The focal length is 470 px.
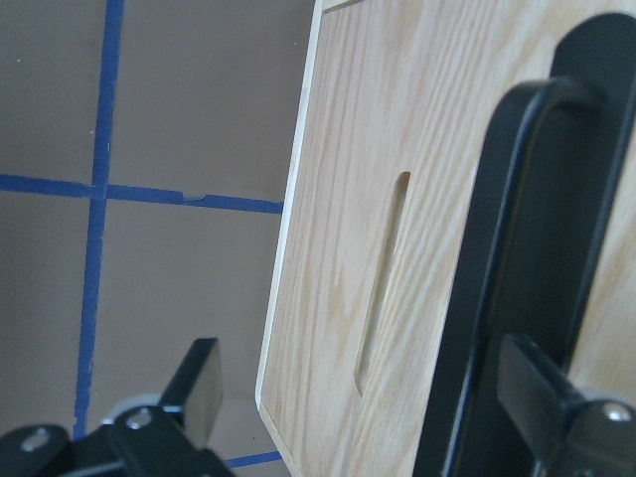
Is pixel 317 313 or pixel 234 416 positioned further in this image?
pixel 234 416

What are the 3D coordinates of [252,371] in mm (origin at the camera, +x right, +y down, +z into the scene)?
(-62, 114, 394)

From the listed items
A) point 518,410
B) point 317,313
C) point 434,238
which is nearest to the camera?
point 518,410

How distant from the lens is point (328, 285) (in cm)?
28.9

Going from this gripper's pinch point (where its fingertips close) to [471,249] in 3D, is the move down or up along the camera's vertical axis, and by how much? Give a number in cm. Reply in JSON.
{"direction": "up", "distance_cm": 3.5}

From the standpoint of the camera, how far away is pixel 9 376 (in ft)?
1.032

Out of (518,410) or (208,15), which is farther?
(208,15)

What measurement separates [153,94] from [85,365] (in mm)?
197

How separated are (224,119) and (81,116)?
89 millimetres

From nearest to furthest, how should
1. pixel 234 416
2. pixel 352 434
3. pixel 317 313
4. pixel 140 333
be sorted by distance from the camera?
pixel 352 434 < pixel 317 313 < pixel 140 333 < pixel 234 416

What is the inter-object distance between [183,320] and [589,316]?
287 mm

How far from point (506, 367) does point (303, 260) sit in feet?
0.657

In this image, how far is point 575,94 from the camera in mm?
132

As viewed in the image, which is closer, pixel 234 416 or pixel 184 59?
pixel 184 59

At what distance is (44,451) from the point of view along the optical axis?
0.089 m

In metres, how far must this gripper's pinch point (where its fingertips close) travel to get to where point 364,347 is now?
0.092

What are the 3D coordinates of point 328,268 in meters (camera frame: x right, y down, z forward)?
(0.001, 0.020, 0.290)

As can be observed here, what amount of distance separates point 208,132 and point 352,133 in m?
0.112

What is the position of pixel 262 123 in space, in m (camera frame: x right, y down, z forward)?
(-0.046, -0.083, 0.339)

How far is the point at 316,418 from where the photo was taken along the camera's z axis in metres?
0.295

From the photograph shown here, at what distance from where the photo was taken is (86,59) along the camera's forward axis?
28.3cm

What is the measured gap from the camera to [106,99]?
293 mm

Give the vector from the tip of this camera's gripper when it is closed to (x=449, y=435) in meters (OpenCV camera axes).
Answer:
(0.027, 0.024, -0.013)

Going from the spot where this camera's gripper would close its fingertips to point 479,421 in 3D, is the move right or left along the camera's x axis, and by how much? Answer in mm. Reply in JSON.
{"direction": "right", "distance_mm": 36}

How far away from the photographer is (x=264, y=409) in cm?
37.8

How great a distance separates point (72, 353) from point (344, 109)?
253 mm

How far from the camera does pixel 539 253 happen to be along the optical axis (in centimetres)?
14.0
